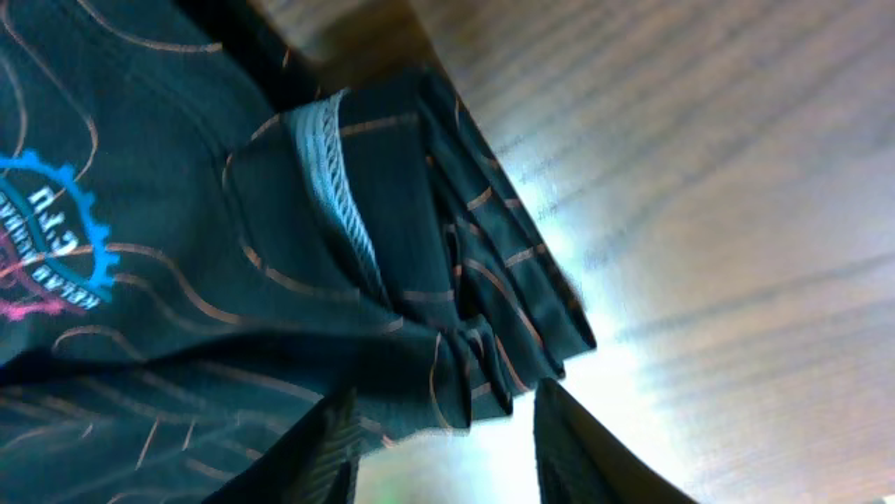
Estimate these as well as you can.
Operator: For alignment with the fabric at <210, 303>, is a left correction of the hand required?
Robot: Yes.
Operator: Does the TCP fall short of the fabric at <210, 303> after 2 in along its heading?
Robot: No.
